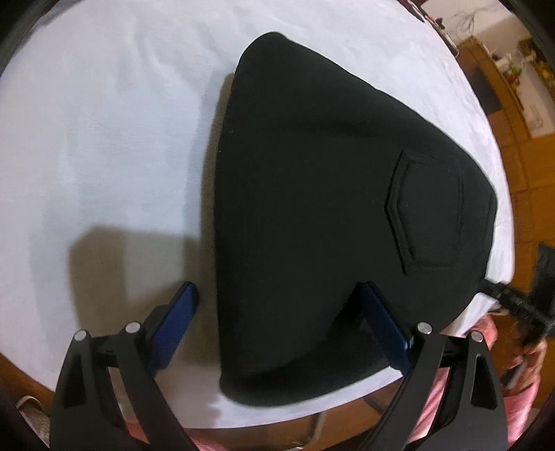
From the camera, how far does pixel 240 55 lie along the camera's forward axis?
0.134m

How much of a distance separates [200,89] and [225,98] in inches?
0.79

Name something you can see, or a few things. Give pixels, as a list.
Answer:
- white bed (103, 138)

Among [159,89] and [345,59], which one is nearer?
[159,89]

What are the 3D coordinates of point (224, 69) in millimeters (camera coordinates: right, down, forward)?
(-41, -130, 127)

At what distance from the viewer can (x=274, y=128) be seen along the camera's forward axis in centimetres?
12.2

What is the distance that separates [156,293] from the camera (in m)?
0.108

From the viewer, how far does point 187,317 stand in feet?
0.306

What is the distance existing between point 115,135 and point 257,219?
0.110 metres

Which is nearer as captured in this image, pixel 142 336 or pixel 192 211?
pixel 142 336

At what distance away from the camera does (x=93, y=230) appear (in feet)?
0.309

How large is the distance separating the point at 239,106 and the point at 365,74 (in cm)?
19.0

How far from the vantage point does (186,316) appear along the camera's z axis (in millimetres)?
91

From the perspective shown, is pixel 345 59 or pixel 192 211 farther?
pixel 345 59

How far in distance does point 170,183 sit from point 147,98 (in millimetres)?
69

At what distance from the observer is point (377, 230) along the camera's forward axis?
0.142 m

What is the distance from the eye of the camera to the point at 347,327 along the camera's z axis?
0.377ft

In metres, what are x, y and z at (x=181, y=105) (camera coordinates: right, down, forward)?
(-0.064, -0.086, 0.114)
